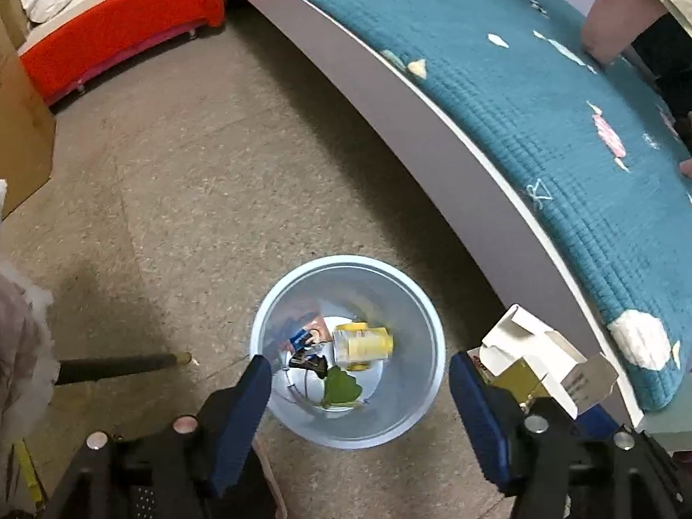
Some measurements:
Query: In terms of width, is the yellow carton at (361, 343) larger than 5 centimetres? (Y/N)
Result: Y
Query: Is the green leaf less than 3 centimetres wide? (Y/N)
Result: N
